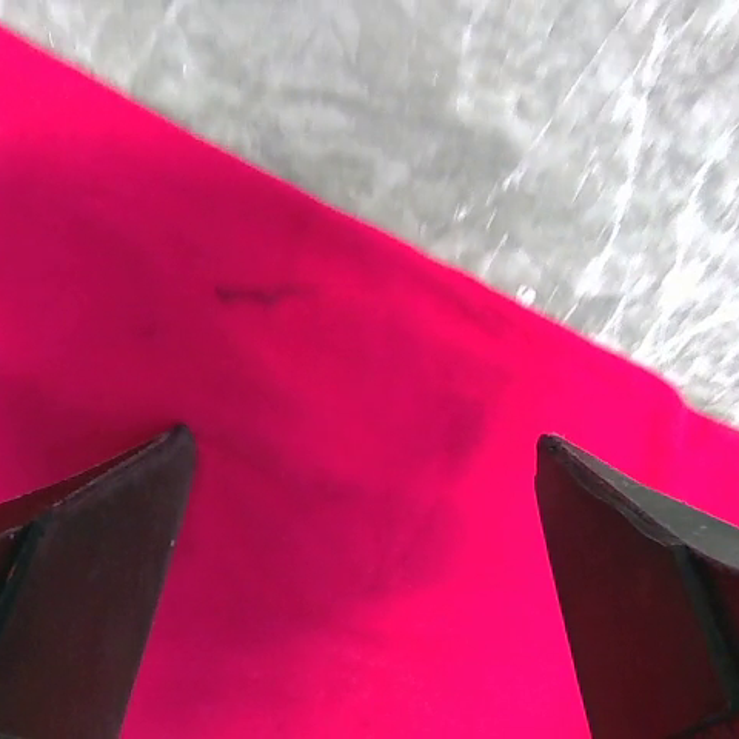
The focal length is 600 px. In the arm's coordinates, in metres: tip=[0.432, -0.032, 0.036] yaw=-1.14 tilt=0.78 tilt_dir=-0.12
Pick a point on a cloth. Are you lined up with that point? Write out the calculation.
Cloth: pixel (107, 284)
Spot straight below the gripper: (331, 422)
Gap right in the picture: about -0.053 m
Gap up in the picture: about 0.040 m
Picture right, in the arm's axes = (cos(yaw), sin(yaw)) = (cos(-1.14), sin(-1.14)) = (0.418, -0.909)
Picture up, in the arm's axes = (-sin(yaw), cos(yaw)) = (0.909, 0.418)
Move = gap right * picture right + gap up * picture up = -0.053 * (0.418, -0.909) + 0.040 * (0.909, 0.418) = (0.014, 0.065) m
Target = tip + move = (0.432, -0.032) + (0.014, 0.065) = (0.446, 0.033) m
Distance to move = sqrt(0.014^2 + 0.065^2) = 0.066 m
Lined up (within 0.02 m)? 0.066 >= 0.02, so no
